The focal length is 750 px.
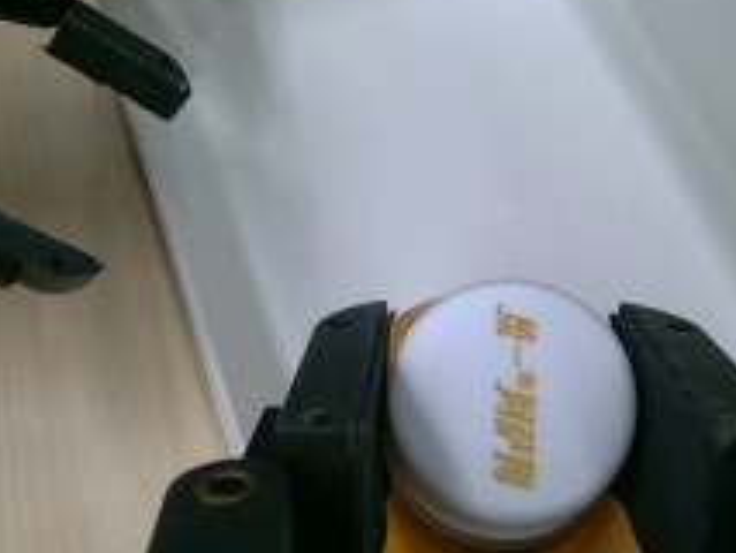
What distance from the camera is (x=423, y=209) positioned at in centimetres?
28.5

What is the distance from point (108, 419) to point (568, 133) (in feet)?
0.657

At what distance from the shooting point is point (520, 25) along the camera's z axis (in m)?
0.311

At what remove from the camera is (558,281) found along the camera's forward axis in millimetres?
266

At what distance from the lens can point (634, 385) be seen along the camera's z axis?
0.086m

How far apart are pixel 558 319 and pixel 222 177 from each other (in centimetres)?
23.0

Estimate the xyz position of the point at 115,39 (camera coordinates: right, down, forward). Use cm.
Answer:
(-7.5, -7.1, 23.6)

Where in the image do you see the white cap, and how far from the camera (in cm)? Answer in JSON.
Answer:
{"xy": [509, 402], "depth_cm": 8.2}

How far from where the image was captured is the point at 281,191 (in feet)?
0.968

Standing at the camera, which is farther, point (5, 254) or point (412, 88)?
point (412, 88)

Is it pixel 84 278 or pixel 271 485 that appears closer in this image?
pixel 271 485

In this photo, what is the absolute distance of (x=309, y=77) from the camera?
0.314 meters

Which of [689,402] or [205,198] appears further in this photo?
[205,198]

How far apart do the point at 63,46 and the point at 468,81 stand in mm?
149

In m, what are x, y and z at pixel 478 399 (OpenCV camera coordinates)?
(0.012, 0.014, 0.083)

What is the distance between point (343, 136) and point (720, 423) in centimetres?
24.7

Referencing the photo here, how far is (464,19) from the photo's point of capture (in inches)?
12.44

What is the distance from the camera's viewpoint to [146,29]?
0.288m
